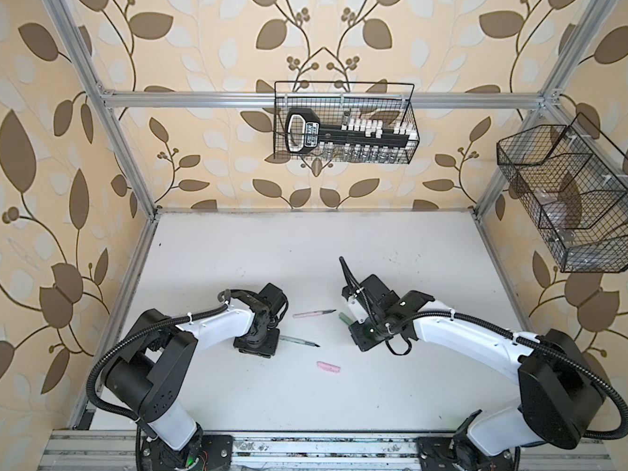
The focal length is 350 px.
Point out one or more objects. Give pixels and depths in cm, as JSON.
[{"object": "pink pen cap", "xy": [320, 365], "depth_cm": 87.7}, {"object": "green pen", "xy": [297, 341], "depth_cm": 91.3}]
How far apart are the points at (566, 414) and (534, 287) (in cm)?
67.0
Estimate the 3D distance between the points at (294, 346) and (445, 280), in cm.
50.0
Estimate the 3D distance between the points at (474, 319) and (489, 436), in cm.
24.0
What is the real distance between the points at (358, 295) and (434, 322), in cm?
16.9
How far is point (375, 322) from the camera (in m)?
0.675
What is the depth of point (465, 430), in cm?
65.7
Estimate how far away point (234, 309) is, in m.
0.622
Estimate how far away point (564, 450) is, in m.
0.446
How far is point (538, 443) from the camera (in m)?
0.510
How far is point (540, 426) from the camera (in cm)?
45.8
